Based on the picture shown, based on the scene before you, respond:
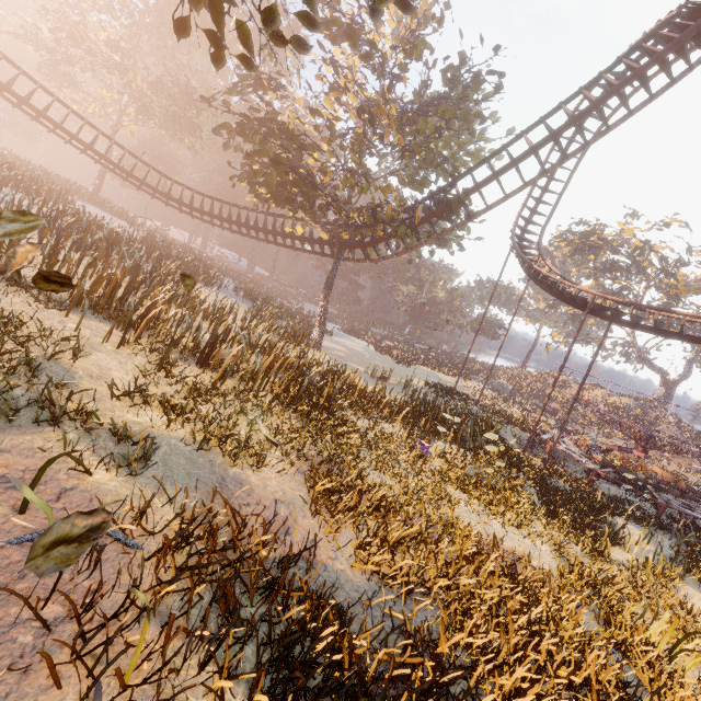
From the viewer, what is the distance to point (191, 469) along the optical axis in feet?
15.8

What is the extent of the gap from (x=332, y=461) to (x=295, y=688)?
200 inches

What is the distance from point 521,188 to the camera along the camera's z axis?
55.3 ft

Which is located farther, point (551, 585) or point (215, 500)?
point (551, 585)

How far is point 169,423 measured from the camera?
539 centimetres

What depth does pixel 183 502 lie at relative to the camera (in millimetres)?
3729

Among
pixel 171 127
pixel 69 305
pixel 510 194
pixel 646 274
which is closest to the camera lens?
pixel 69 305

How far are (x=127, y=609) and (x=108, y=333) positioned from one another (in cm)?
613

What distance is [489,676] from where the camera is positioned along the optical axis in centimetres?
381

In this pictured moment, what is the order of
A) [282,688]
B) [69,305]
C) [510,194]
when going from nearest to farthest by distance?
[282,688], [69,305], [510,194]

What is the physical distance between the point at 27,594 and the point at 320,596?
2240 millimetres

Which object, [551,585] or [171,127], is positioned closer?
[551,585]

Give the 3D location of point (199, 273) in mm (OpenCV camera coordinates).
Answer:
(-9393, -4816, 21859)

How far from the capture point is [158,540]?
3451 millimetres

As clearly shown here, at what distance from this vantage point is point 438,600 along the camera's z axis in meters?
4.24

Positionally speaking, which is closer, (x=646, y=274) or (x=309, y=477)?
(x=309, y=477)

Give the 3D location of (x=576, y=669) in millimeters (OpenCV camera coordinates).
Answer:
(2712, 3829, 4203)

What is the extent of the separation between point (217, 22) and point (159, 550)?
7.61 metres

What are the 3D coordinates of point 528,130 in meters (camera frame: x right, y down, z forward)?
(8.24, -10.17, 16.23)

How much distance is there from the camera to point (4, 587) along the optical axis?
221cm

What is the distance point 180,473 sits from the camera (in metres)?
4.60

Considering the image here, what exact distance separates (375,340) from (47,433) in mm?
43461

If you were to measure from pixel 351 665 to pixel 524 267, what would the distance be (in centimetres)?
2379
